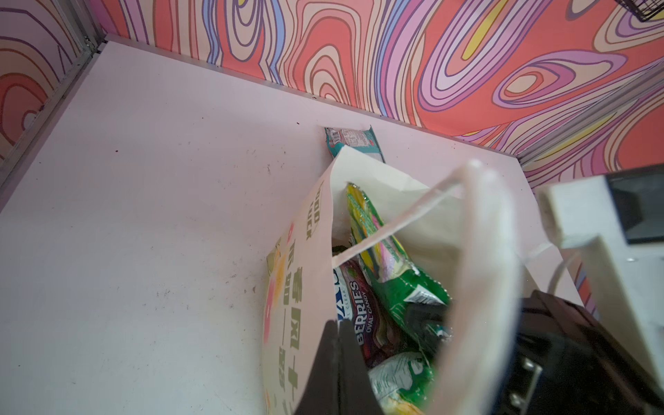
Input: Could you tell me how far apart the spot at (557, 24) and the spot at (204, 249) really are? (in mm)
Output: My estimate is 790mm.
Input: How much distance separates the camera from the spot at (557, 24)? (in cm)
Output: It's 48.4cm away.
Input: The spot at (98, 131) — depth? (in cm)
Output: Looks like 35.7cm.
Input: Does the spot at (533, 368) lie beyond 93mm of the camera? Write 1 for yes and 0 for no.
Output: 1
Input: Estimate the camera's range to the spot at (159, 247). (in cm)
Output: Somewhere near 32.1cm.
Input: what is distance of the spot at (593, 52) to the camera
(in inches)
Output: It's 20.9in away.
